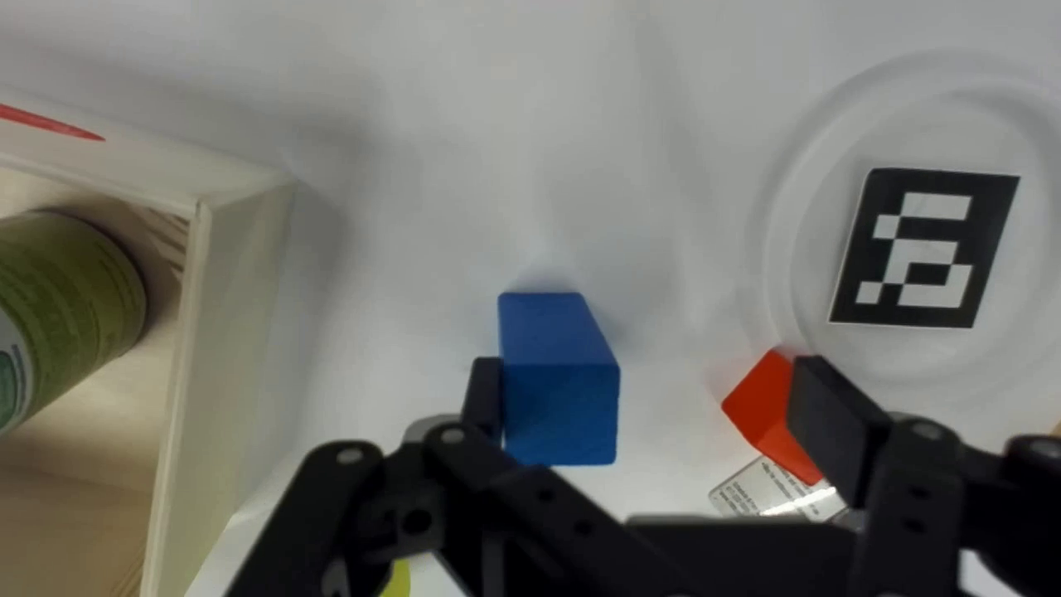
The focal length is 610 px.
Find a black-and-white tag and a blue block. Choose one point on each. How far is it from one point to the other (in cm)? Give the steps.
Black-and-white tag: pixel (933, 212), depth: about 20.8 cm
Blue block: pixel (561, 367), depth: about 15.0 cm
Difference across the image: about 13.8 cm
Depth difference = 20.8 - 15.0 = 5.8 cm
Straight-line distance = sqrt(difference across the image^2 + depth difference^2) = sqrt(13.8^2 + 5.8^2) = 15.0 cm
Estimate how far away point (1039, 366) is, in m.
0.231
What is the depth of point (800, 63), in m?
0.191
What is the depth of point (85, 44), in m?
0.179
